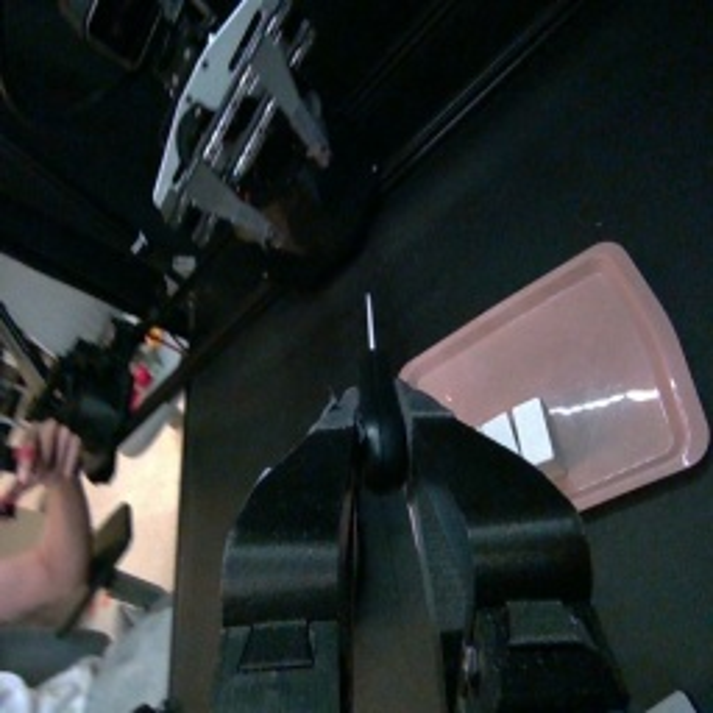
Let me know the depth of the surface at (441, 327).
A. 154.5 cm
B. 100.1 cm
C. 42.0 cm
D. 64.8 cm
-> C
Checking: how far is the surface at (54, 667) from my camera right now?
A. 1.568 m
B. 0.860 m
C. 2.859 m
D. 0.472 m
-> B
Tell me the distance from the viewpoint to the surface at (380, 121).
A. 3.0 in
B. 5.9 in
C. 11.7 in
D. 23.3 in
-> D
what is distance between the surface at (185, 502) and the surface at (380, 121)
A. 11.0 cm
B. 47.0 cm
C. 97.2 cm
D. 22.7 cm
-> B
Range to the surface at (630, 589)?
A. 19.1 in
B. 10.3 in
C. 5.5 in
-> B
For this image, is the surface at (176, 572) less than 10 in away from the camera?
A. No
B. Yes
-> A
